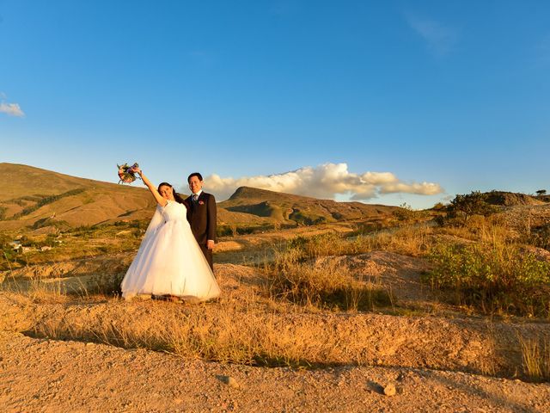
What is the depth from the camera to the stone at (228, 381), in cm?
348.2
